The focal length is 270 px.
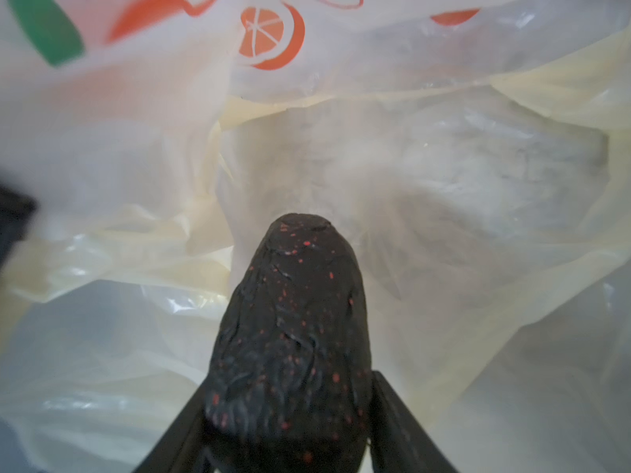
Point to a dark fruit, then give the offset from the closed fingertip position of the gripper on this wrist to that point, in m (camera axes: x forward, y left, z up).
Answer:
(290, 327), offset (-0.021, -0.002, 0.026)

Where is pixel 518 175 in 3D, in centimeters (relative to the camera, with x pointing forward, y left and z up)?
(18.2, -13.1, 3.7)

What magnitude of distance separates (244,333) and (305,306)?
0.019 m

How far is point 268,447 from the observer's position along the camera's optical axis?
2.41 inches

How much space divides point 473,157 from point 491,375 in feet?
0.434

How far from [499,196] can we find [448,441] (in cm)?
14.9

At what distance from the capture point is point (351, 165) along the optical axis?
21.7 centimetres

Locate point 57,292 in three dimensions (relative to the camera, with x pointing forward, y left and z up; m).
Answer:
(0.072, 0.076, -0.015)

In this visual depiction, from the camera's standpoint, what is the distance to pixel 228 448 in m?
0.062

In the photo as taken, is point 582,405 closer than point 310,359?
No

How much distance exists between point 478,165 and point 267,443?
0.199 meters

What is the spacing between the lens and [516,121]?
186 millimetres

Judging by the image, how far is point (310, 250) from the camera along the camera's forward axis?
3.58 inches

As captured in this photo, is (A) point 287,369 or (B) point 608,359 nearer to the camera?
(A) point 287,369

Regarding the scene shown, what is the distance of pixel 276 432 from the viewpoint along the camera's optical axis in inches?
2.43

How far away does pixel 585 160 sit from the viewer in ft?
0.566

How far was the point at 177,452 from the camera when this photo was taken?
59 mm

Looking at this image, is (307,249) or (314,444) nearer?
(314,444)
